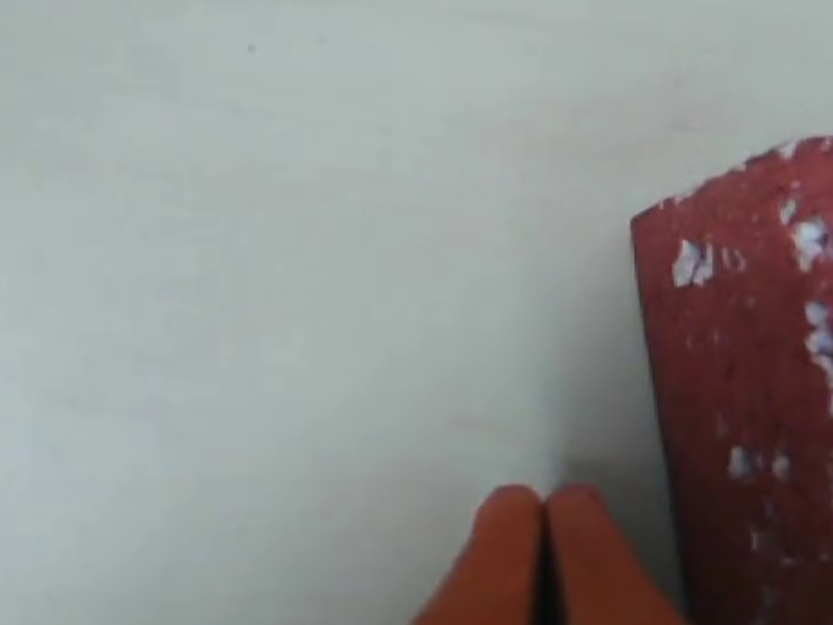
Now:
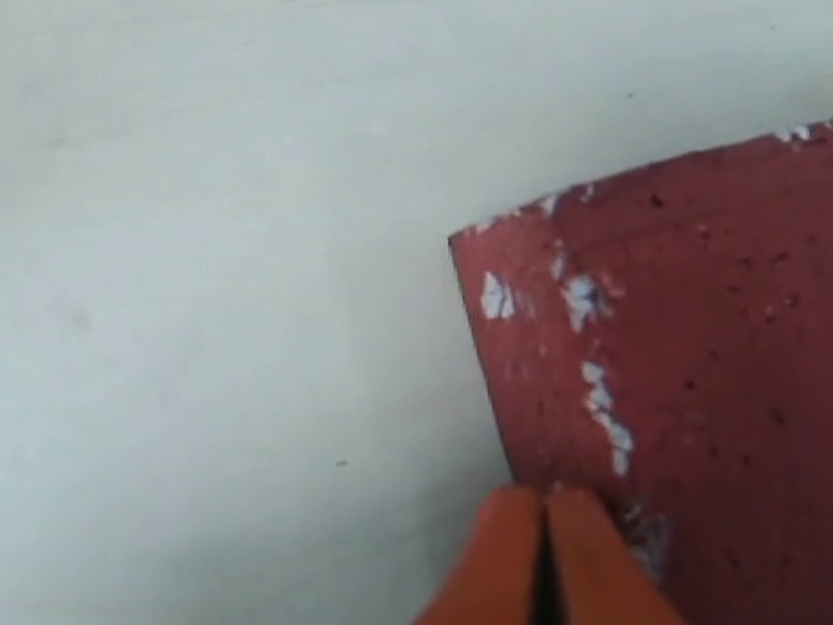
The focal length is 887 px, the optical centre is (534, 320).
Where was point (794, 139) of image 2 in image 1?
moved
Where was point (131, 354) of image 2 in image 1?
hidden
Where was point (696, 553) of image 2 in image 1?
moved
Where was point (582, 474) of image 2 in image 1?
moved
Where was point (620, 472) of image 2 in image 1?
moved
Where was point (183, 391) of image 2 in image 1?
hidden
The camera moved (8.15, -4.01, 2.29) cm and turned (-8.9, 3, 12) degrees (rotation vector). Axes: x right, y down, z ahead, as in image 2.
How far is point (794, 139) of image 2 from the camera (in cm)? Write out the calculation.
Match in image 1: it moved, so can't triangulate
Estimated depth: about 11.8 cm
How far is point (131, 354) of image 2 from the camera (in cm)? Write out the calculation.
Match in image 1: hidden, so can't triangulate
Estimated depth: about 13.7 cm
